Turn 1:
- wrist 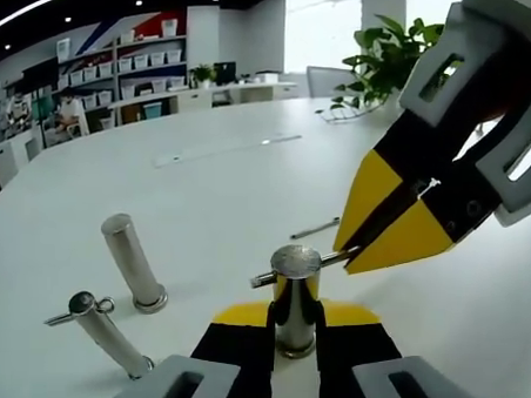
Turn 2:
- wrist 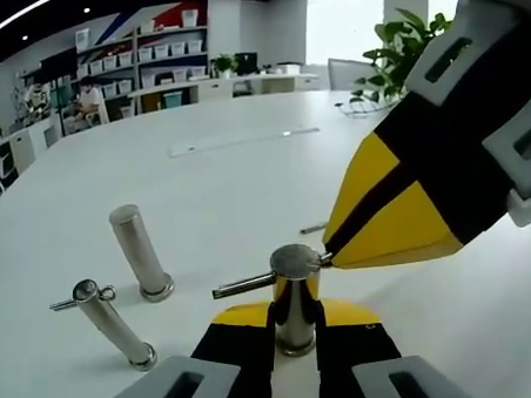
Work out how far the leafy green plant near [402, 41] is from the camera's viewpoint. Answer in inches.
around 22.4 inches

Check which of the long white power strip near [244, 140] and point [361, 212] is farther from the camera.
the long white power strip near [244, 140]

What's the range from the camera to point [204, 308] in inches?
around 5.7 inches

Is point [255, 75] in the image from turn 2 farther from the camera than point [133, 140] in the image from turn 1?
yes

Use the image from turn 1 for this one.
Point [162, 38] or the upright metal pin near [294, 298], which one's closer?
the upright metal pin near [294, 298]

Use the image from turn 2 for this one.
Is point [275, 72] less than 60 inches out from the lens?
no

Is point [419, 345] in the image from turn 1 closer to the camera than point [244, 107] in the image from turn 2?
yes

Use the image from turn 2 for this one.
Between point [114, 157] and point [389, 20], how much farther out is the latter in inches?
around 67.3 inches

